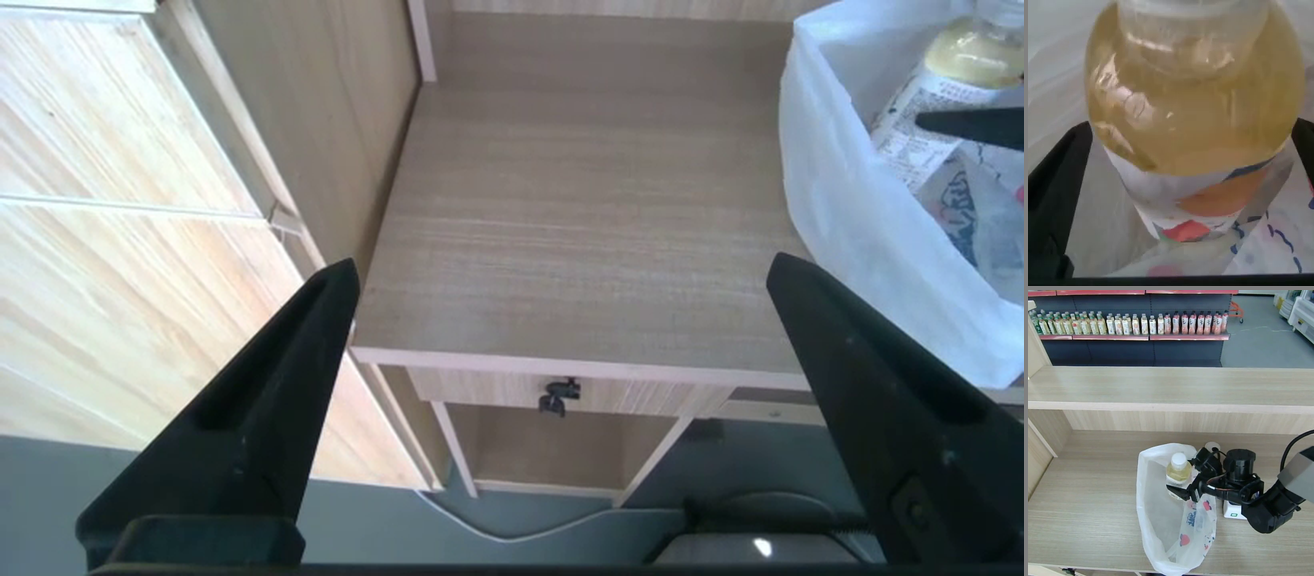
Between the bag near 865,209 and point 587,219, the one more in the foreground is the bag near 865,209.
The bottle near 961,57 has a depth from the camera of 38.6 centimetres.
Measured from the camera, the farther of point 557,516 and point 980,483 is point 557,516.
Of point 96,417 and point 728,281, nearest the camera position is point 728,281.
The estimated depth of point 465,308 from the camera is 42.1 centimetres.
